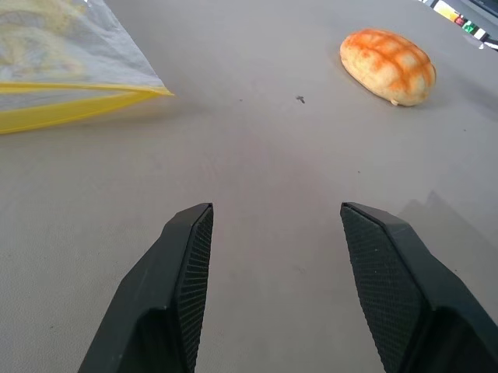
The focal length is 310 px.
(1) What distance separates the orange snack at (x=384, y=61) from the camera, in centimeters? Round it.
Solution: About 27 centimeters from the camera.
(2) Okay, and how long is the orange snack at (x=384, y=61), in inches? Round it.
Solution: close to 4 inches
